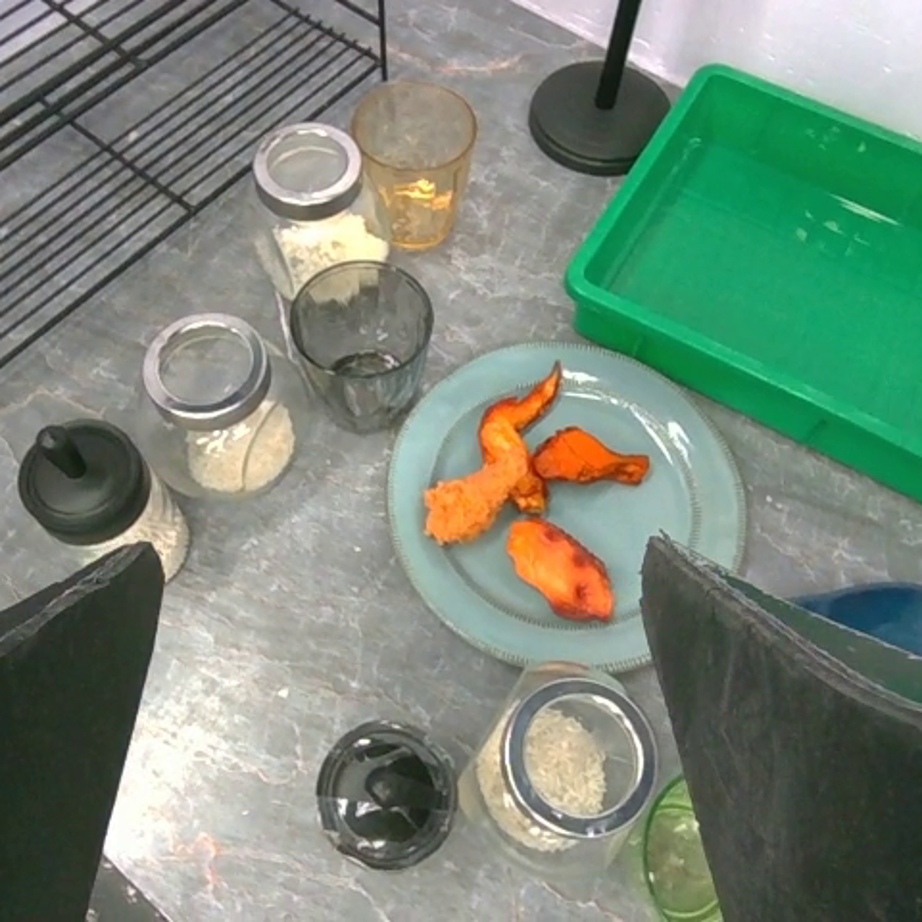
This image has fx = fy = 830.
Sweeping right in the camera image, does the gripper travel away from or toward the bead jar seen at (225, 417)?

away from

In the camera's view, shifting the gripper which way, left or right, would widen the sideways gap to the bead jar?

right

